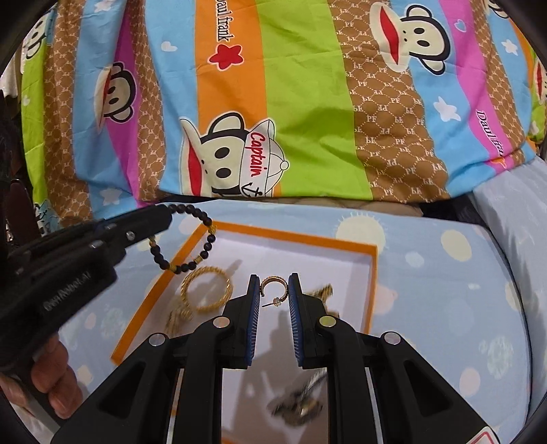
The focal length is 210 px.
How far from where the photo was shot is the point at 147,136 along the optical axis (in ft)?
1.376

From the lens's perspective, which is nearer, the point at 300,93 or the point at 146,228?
the point at 146,228

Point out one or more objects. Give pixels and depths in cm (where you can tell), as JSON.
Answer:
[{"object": "small gold hoop earring", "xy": [274, 283]}, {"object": "orange-rimmed white box", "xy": [274, 241], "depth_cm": 23.5}, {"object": "twisted gold bangle", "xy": [207, 289]}]

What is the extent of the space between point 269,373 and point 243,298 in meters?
0.102

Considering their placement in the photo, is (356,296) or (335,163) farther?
(335,163)

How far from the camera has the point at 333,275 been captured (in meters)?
0.206

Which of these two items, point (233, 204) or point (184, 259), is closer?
point (184, 259)

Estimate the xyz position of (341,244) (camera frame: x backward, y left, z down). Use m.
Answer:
(-0.204, -0.066, 0.015)

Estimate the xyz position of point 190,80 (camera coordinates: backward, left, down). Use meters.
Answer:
(-0.308, 0.162, -0.287)

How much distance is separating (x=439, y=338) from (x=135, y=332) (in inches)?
11.59

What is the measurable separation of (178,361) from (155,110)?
0.520m

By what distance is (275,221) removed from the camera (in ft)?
0.912

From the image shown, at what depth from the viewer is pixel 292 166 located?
35.7 cm

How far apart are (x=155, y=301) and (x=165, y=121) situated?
37.5 centimetres

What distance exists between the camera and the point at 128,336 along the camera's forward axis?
153mm

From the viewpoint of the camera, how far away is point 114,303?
8.50 inches

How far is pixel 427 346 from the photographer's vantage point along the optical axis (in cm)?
13.0

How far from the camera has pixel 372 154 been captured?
11.74 inches
